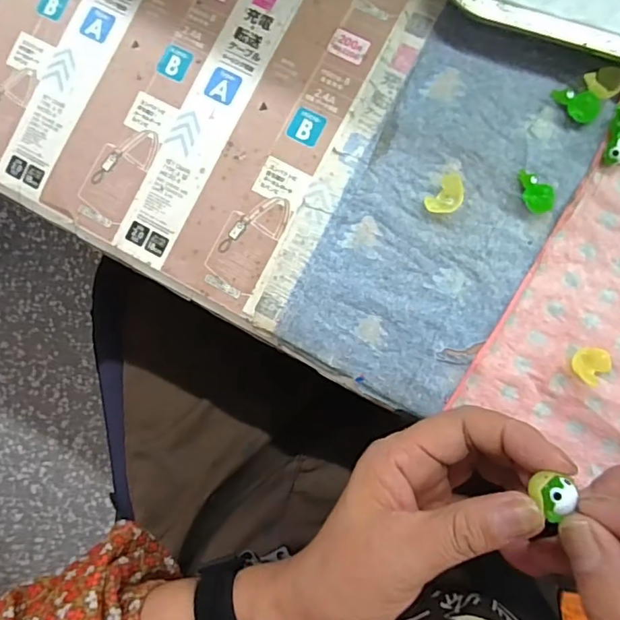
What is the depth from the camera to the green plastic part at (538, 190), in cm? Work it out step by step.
Edges: (534, 174), (534, 214)
True size across the view ≈ 2.3 cm
Size in the image = 214 − 174 = 40 px
Focal length ≈ 510 px
Distance from the camera = focal length × true size ÷ size in the image = 510 × 2.3 ÷ 40 = 29.3 cm
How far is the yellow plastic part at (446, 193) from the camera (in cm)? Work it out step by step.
Edges: (446, 173), (446, 214)
True size across the view ≈ 2.4 cm
Size in the image = 214 − 173 = 41 px
Distance from the camera = focal length × true size ÷ size in the image = 510 × 2.4 ÷ 41 = 29.9 cm
